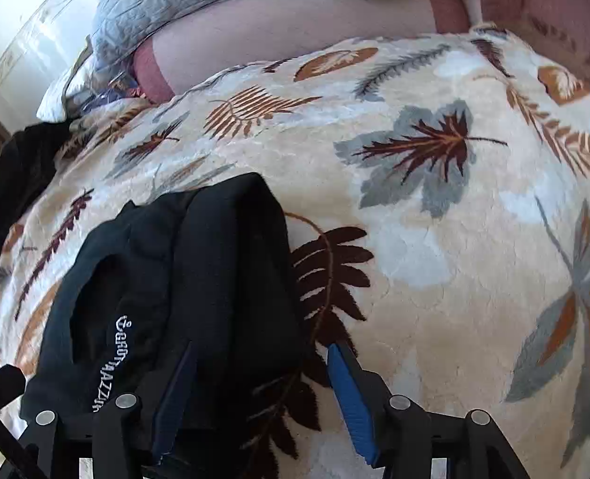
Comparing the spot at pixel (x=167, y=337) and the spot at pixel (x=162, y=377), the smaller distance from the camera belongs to the spot at pixel (x=162, y=377).
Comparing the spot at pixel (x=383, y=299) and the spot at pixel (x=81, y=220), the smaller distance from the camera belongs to the spot at pixel (x=383, y=299).
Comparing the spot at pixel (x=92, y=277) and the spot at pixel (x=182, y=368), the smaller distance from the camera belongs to the spot at pixel (x=182, y=368).
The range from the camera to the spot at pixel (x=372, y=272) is 16.3 centimetres.
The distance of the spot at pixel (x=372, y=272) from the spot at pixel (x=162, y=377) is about 12.4 centimetres.
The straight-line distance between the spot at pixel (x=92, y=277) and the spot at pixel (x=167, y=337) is 7.4 centimetres.
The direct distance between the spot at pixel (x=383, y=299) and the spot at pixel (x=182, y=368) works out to 10.8 centimetres.
